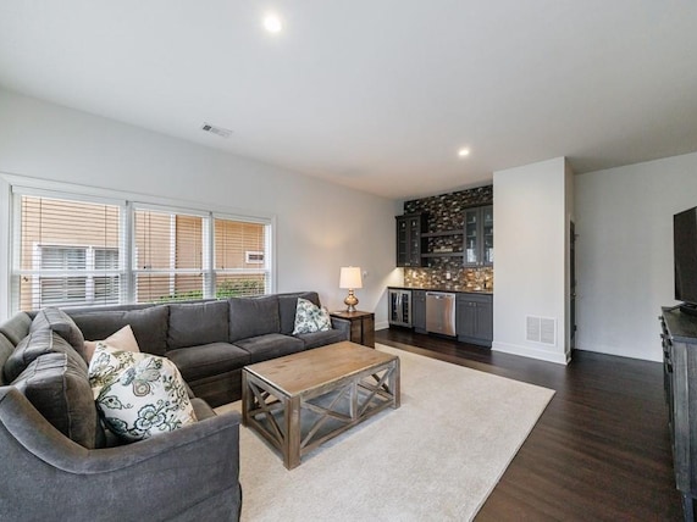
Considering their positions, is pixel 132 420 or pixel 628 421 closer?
pixel 132 420

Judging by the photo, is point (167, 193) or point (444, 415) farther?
point (167, 193)

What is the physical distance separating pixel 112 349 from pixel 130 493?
2.49 feet

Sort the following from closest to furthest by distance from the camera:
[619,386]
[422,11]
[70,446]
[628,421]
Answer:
[70,446]
[422,11]
[628,421]
[619,386]

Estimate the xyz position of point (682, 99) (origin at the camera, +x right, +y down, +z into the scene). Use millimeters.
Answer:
(2916, -1410, 2513)

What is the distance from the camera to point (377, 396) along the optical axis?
2814mm

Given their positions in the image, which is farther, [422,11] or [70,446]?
[422,11]

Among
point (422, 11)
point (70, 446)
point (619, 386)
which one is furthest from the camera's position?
point (619, 386)

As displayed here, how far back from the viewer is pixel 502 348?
448 centimetres

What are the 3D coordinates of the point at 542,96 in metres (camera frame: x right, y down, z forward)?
(1.66, -1.40, 2.46)

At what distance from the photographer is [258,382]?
2.23 metres

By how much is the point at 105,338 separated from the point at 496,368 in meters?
4.23

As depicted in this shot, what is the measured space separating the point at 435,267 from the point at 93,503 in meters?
5.81

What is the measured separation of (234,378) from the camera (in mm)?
2762

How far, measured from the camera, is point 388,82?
229 cm

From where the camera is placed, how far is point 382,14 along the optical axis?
167 centimetres

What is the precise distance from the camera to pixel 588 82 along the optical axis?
226 cm

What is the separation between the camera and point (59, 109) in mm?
2690

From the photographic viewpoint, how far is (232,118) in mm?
2913

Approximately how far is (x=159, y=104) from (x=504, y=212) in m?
4.57

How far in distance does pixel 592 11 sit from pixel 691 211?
1.81 metres

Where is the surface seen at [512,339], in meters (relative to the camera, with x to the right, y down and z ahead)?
(2.49, 1.20, 4.39)

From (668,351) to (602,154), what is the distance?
2793 mm
